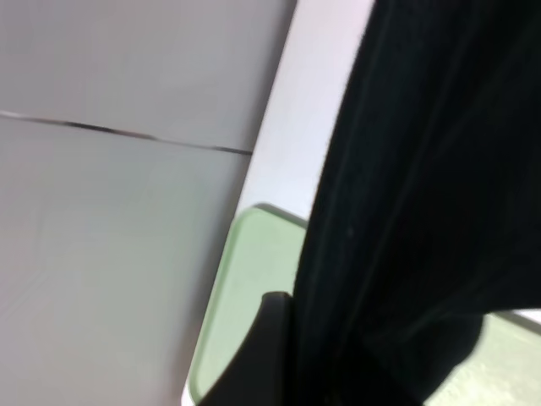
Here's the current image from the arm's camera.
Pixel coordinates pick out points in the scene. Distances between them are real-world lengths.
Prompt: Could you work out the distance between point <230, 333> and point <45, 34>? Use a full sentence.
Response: Taking depth into account, point <230, 333> and point <45, 34> are 396 mm apart.

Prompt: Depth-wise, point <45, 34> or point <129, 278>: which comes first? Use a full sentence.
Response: Between point <129, 278> and point <45, 34>, the nearer to the camera turns out to be point <45, 34>.

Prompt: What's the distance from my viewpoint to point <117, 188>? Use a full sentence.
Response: Relative to the camera, point <117, 188> sits at a depth of 552 mm.

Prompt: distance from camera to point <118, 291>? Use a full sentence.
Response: The distance from the camera to point <118, 291> is 608 mm.

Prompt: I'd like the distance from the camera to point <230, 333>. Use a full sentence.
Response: From the viewpoint of this photo, point <230, 333> is 646 mm away.

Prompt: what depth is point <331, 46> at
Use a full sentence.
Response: In this image, the depth of point <331, 46> is roughly 569 mm.

